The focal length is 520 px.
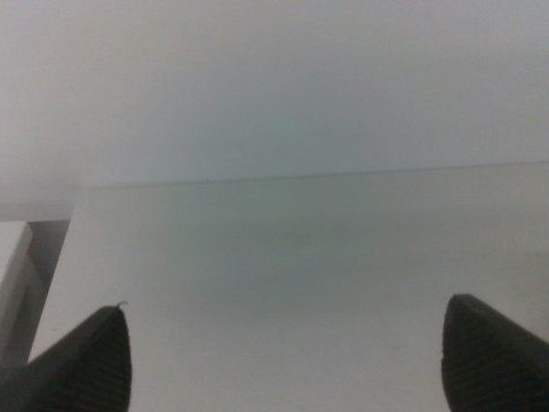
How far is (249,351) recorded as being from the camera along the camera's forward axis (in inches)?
20.40

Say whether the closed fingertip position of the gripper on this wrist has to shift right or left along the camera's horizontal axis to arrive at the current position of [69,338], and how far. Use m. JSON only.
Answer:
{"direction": "left", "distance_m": 0.043}

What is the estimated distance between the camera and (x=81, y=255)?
0.627m

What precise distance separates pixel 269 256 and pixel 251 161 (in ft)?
0.515

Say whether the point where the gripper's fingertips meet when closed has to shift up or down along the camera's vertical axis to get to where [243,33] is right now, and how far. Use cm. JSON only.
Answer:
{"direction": "up", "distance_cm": 22.6}

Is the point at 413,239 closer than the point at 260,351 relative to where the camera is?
No

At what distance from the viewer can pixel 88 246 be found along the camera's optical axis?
0.639m

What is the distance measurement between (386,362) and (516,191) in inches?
12.86

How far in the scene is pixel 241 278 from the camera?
0.592 meters

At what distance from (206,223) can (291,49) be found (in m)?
0.238

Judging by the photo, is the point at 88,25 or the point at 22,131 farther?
the point at 22,131

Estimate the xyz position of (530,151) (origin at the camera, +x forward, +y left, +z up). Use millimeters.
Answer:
(725, -356, 76)

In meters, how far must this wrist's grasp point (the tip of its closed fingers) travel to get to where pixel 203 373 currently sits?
0.413

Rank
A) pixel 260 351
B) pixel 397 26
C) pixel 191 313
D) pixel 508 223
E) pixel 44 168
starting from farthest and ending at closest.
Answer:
pixel 44 168 → pixel 508 223 → pixel 397 26 → pixel 191 313 → pixel 260 351

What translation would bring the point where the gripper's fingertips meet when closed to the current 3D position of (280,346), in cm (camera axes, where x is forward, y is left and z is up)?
(40.4, -0.3, -11.2)

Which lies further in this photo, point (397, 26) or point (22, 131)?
point (22, 131)

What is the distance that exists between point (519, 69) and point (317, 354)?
1.404 feet

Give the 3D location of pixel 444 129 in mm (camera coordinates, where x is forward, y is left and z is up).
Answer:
(694, -227, 102)

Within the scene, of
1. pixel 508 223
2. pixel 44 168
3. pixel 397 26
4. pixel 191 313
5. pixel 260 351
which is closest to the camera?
pixel 260 351

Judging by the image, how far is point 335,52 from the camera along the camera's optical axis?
24.18 inches

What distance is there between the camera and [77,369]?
91 mm

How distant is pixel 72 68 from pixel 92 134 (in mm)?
92

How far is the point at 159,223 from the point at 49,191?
181 mm

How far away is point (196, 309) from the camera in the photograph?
560mm

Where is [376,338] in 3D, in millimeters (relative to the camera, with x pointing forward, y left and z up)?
(525, -104, -134)

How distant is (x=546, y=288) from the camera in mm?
563

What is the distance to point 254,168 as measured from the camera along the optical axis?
719 millimetres
